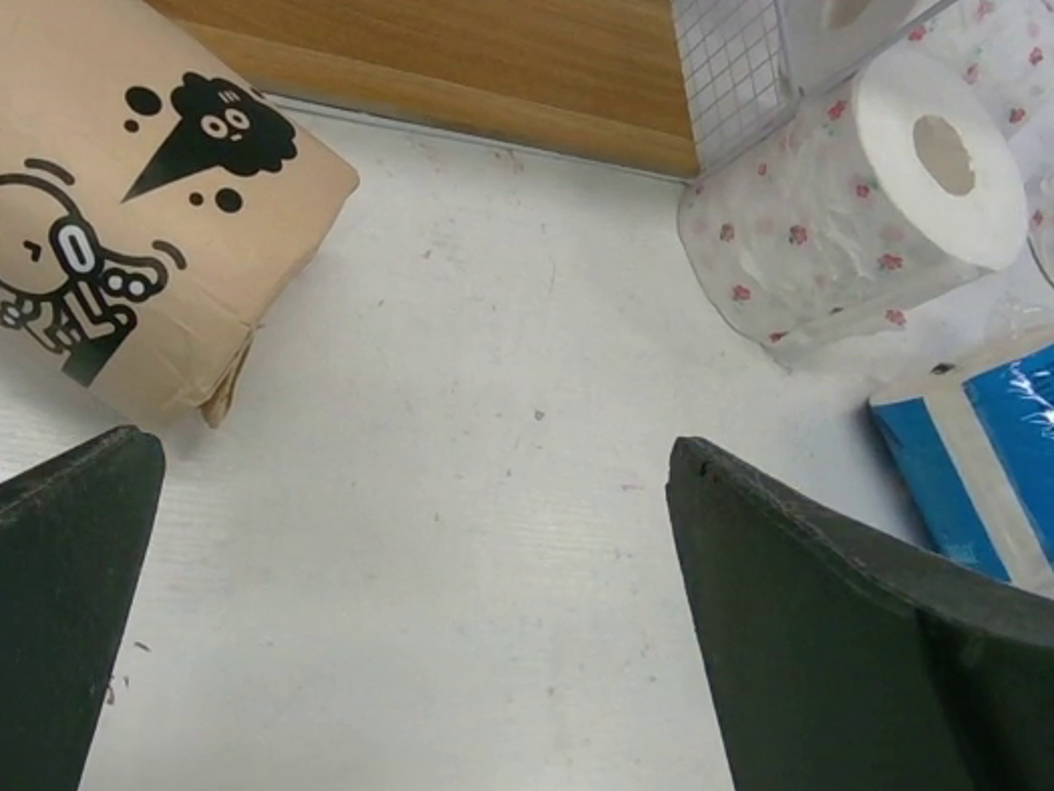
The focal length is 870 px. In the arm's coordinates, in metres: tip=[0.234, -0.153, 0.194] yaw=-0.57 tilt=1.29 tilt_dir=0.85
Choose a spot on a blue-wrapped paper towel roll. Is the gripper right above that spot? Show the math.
Blue-wrapped paper towel roll: pixel (1038, 471)
Going straight down, the gripper lands at: (190, 569)
Error right in the image ≈ 0.357 m
Error up in the image ≈ 0.056 m
Image right, in the arm's axes = (cos(yaw), sin(yaw)) = (cos(-0.57), sin(-0.57)) = (0.842, -0.540)
Image up, in the arm's axes = (-sin(yaw), cos(yaw)) = (0.540, 0.842)
Move = error right * image right + error up * image up = 0.357 * (0.842, -0.540) + 0.056 * (0.540, 0.842) = (0.331, -0.146) m
Goal = tip + move = (0.234, -0.153) + (0.331, -0.146) = (0.565, -0.299) m
Distance to move = sqrt(0.331^2 + (-0.146)^2) = 0.362 m
Lined up (within 0.02 m)? 0.362 >= 0.02, so no
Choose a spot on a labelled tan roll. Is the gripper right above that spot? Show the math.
Labelled tan roll: pixel (85, 176)
Going straight down, the gripper lands at: (190, 569)
Error right in the image ≈ -0.057 m
Error up in the image ≈ 0.088 m
Image right, in the arm's axes = (cos(yaw), sin(yaw)) = (cos(-0.57), sin(-0.57)) = (0.842, -0.540)
Image up, in the arm's axes = (-sin(yaw), cos(yaw)) = (0.540, 0.842)
Move = error right * image right + error up * image up = -0.057 * (0.842, -0.540) + 0.088 * (0.540, 0.842) = (0.000, 0.105) m
Goal = tip + move = (0.234, -0.153) + (0.000, 0.105) = (0.234, -0.048) m
Distance to move = sqrt(0.000^2 + 0.105^2) = 0.105 m
Lined up (within 0.02 m)? 0.105 >= 0.02, so no
